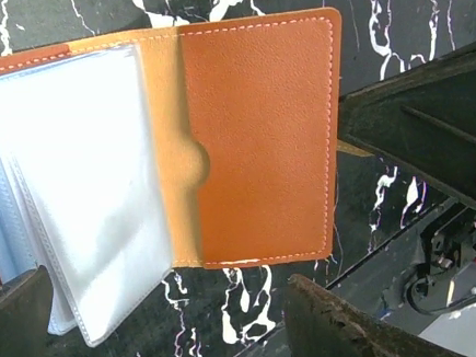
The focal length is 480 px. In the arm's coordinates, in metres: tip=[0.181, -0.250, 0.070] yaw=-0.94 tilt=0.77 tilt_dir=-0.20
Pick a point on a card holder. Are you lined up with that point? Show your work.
Card holder: at (239, 90)
Going straight down, the gripper lands at: (108, 238)
Error right in the image ≈ 0.052 m
Error up in the image ≈ 0.051 m
Image right, in the arm's axes = (cos(yaw), sin(yaw)) = (cos(-0.94), sin(-0.94)) = (0.590, -0.808)
Image up, in the arm's axes = (-sin(yaw), cos(yaw)) = (0.808, 0.590)
Move = error right · image right + error up · image up = 0.052 · (0.590, -0.808) + 0.051 · (0.808, 0.590) = (0.072, -0.012) m
Goal = tip + move = (0.181, -0.250) + (0.072, -0.012) = (0.253, -0.262) m
Distance to move = √(0.072² + (-0.012)²) = 0.073 m
Lined up (within 0.02 m)? 0.073 ≥ 0.02, so no
